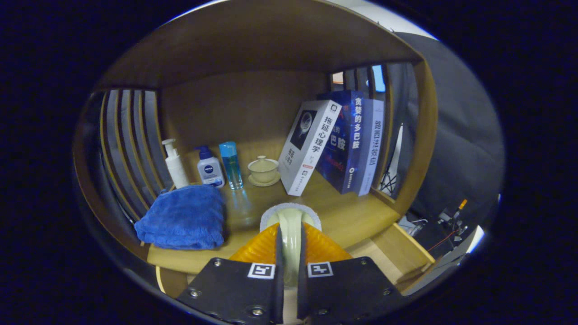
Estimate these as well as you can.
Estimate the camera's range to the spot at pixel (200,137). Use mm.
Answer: 352mm.
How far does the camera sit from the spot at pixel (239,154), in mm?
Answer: 414mm.
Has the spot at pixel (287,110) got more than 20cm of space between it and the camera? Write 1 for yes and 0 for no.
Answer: 1
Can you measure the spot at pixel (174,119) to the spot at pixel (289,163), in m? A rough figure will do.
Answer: 0.36m.
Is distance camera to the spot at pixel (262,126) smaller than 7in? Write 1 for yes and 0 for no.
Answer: 0
